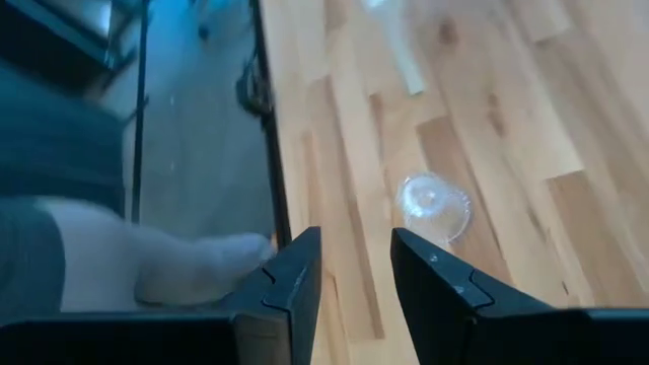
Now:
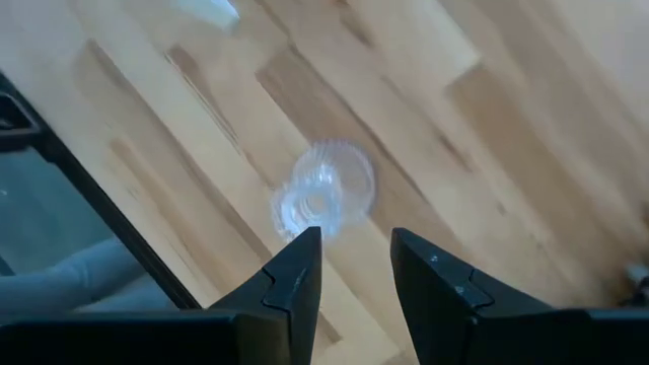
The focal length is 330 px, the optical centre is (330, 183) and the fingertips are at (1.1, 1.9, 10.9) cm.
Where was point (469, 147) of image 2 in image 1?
[551, 228]
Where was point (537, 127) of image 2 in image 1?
[617, 234]
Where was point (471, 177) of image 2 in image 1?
[545, 251]
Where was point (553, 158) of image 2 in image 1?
[625, 264]
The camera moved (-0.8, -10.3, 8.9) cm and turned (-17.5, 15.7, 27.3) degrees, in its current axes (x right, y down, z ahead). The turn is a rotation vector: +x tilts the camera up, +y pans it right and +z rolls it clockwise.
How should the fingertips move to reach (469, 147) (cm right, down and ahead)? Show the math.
Same point in image 1: (551, 228)
Lens distortion: small
Without the rotation = (551, 228) rotated by (17.5, -15.7, -27.3) degrees = (421, 52)
Parallax in y = 52 - 147 = -95 px
Pixels from centre = 52 - 183 = -131 px
Depth = (focal length * move down - pixels from centre * move ahead) / parallax = (330 * (-10.3) - (-131) * 8.9) / (-95) = (-3399 - (-1165.9)) / (-95) = -2233.1 / (-95) = 23.5 cm
Right of the camera = (x - centre x) * depth / focal length = (469 - 330) * 23.5 / 330 = 9.9 cm
Down from the camera = (y - centre y) * depth / focal length = (147 - 183) * 23.5 / 330 = -2.6 cm
Offset = (right, down, depth) - fingertips = (9.9, -2.6, 23.5) - (1.1, 1.9, 10.9) = (8.8, -4.5, 12.6) cm
Between the fingers? no
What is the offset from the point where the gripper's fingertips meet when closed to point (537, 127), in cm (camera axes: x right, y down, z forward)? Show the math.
Same point in image 1: (617, 234)
Lens distortion: small
Without the rotation = (617, 234) rotated by (17.5, -15.7, -27.3) degrees = (469, 33)
Parallax in y = 33 - 127 = -94 px
Pixels from centre = 33 - 183 = -150 px
Depth = (focal length * move down - pixels from centre * move ahead) / parallax = (330 * (-10.3) - (-150) * 8.9) / (-94) = (-3399 - (-1335)) / (-94) = -2064 / (-94) = 22.0 cm
Right of the camera ≈ 14.0 cm
Down from the camera ≈ -3.8 cm
Offset = (right, down, depth) - fingertips = (14.0, -3.8, 22.0) - (1.1, 1.9, 10.9) = (12.9, -5.7, 11.1) cm
Between the fingers? no
